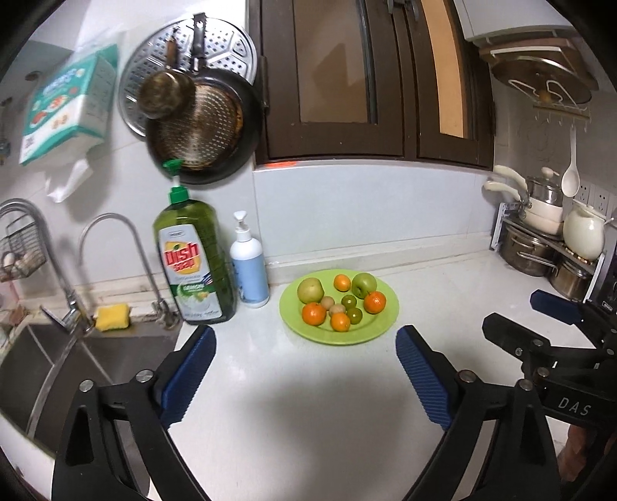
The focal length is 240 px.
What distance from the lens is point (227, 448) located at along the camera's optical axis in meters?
0.207

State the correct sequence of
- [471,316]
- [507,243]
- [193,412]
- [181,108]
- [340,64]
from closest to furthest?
[193,412] → [181,108] → [471,316] → [340,64] → [507,243]

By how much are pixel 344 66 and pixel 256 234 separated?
46.0cm

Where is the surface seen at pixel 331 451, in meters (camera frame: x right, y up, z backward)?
(0.029, -0.216, -0.205)

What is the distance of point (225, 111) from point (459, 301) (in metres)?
0.578

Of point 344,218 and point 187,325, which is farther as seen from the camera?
point 344,218

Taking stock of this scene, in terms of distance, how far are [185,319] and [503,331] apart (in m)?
0.459

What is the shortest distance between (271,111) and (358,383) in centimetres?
53.1

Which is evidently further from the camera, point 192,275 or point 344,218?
point 344,218

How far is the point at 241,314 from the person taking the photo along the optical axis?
0.440m

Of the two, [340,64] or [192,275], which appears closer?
[192,275]

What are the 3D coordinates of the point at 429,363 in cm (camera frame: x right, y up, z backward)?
(4.8, -3.9, -7.6)

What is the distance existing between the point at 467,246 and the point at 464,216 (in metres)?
0.094

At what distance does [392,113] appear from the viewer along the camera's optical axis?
0.470m

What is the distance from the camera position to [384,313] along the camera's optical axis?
0.397 metres

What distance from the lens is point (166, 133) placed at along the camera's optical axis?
1.036 ft

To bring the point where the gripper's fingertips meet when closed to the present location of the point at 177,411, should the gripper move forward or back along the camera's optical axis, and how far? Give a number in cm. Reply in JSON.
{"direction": "back", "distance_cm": 6.6}

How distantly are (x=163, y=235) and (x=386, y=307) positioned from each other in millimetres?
399

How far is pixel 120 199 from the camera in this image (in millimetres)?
381

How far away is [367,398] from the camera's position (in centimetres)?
26.8

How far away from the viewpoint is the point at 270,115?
43.6cm

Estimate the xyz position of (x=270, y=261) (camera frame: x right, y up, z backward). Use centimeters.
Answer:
(-7.8, 0.2, -51.8)

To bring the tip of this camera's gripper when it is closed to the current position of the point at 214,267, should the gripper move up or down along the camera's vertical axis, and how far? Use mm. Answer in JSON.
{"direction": "up", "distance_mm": 25}

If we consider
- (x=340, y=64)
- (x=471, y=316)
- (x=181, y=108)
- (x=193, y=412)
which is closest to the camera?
(x=193, y=412)

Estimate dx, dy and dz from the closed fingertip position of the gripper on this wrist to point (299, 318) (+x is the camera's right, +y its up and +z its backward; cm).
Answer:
(-1.0, -6.3, -26.9)

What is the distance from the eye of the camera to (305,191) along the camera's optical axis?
0.462 m

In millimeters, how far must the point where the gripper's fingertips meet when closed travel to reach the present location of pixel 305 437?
197
